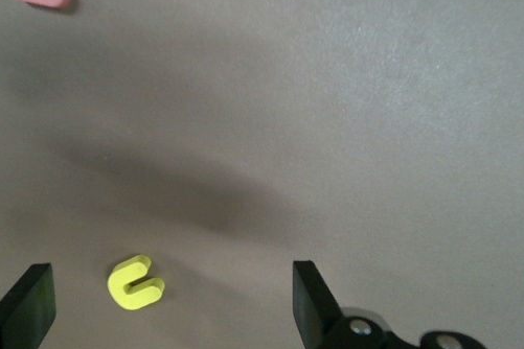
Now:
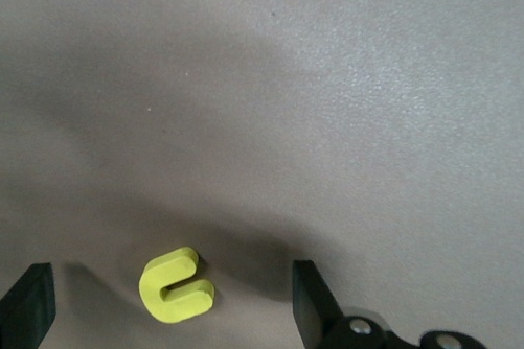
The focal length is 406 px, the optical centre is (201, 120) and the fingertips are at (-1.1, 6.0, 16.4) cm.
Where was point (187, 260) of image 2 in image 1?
[141, 265]
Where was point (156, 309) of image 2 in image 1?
[121, 300]
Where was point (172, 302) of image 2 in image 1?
[133, 294]
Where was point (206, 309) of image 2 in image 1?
[157, 299]
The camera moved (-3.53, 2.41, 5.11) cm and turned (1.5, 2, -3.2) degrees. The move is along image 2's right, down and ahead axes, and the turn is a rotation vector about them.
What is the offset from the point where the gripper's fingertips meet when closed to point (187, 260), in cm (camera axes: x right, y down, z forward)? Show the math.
Match in image 1: (141, 265)
Lens distortion: small
With the camera's turn undone = (141, 265) rotated by (-1.5, -2, 3.2) degrees = (117, 274)
Disparity in x = 117 - 187 = -70 px
Pixels from centre = 117 - 201 = -84 px
Depth = (focal length · move right - pixels from centre · move ahead) / disparity = (406 · (-3.53) - (-84) · 5.11) / (-70) = (-1433.18 - (-429.24)) / (-70) = -1003.94 / (-70) = 14.3 cm
Right of the camera = (x - centre x) · depth / focal length = (187 - 201) · 14.3 / 406 = -0.5 cm
Down from the camera = (y - centre y) · depth / focal length = (260 - 120) · 14.3 / 406 = 4.9 cm
From the fingertips = (right, down, depth) - fingertips = (-0.5, 4.9, 14.3) - (-1.1, 6.0, 16.4) = (0.6, -1.1, -2.1) cm
Between the fingers? maybe
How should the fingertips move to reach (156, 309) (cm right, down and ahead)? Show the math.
Match in image 1: (121, 300)
Lens distortion: small
With the camera's turn undone = (121, 300) rotated by (-1.5, -2, 3.2) degrees = (95, 309)
Disparity in x = 95 - 156 = -61 px
Pixels from centre = 95 - 201 = -106 px
Depth = (focal length · move right - pixels from centre · move ahead) / disparity = (406 · (-3.53) - (-106) · 5.11) / (-61) = (-1433.18 - (-541.66)) / (-61) = -891.52 / (-61) = 14.6 cm
Right of the camera = (x - centre x) · depth / focal length = (156 - 201) · 14.6 / 406 = -1.6 cm
Down from the camera = (y - centre y) · depth / focal length = (309 - 120) · 14.6 / 406 = 6.8 cm
From the fingertips = (right, down, depth) - fingertips = (-1.6, 6.8, 14.6) - (-1.1, 6.0, 16.4) = (-0.5, 0.8, -1.8) cm
Between the fingers? yes
